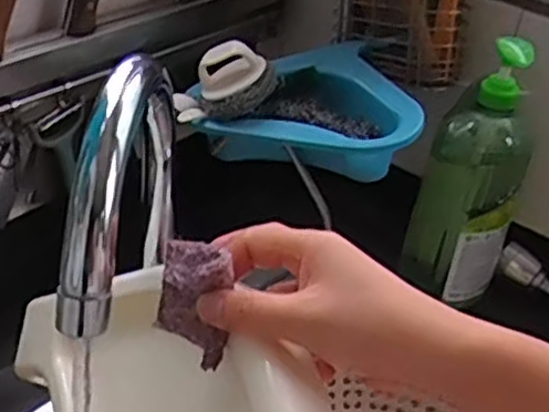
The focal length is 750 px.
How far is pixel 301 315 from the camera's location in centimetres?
34.6

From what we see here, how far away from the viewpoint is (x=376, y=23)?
79.7cm

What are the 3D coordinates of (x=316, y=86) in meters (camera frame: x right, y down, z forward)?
(0.042, -0.120, 0.760)

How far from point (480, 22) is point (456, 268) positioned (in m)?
0.259

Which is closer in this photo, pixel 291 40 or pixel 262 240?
pixel 262 240

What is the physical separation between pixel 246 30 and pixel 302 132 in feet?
0.909

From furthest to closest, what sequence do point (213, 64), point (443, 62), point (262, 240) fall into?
point (443, 62), point (213, 64), point (262, 240)

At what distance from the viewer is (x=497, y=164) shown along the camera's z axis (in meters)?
0.735

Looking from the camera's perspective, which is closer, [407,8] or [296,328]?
[296,328]

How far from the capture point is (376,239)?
1097 millimetres

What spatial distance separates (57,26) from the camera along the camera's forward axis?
2.287 ft

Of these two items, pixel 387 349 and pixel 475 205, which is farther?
pixel 475 205

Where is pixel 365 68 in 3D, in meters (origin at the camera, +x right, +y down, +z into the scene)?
(0.092, -0.139, 0.761)

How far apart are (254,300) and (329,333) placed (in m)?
0.038

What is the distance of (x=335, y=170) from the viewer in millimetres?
712

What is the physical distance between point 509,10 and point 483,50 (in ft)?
0.161

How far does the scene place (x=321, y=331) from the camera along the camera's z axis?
346mm

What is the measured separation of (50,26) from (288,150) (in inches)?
9.93

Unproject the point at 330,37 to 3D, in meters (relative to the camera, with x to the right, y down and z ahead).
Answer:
(0.062, -0.188, 0.843)

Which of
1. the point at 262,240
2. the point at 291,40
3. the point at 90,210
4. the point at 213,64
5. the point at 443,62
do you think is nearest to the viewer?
the point at 90,210

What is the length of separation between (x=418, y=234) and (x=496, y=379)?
1.663ft

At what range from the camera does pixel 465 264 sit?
2.565ft

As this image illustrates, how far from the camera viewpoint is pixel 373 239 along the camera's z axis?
3.593 ft
